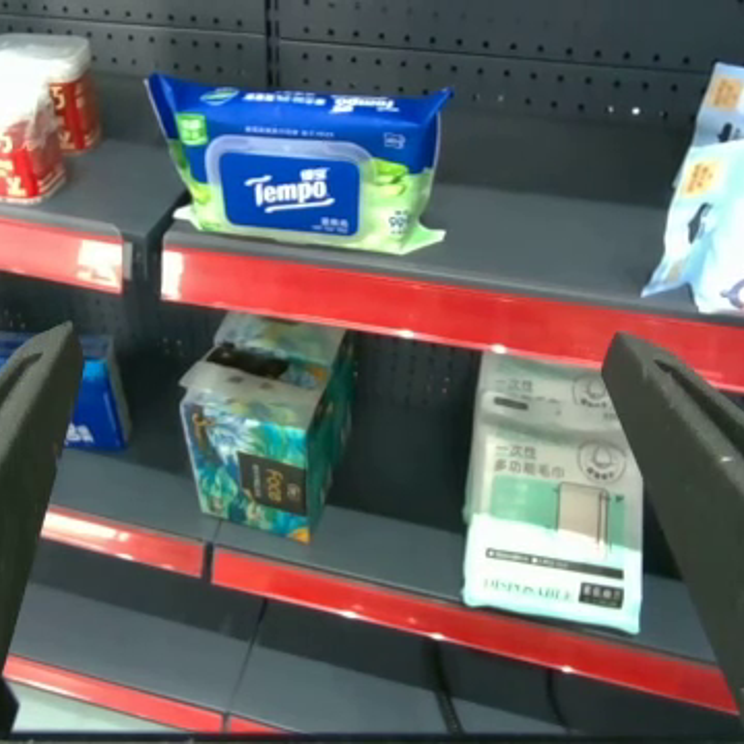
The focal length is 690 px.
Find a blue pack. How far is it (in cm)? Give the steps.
Pixel: (304, 164)
Edge pixels: (290, 241), (299, 92)
Apparent size = sqrt((299 - 290)^2 + (241 - 92)^2) = 149 px
Real size: about 9.6 cm
Depth = focal length * real size / apparent size = 690 * 9.6 / 149 = 44.5 cm
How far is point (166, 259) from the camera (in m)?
0.491
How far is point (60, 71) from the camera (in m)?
0.533
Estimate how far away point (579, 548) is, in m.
0.695
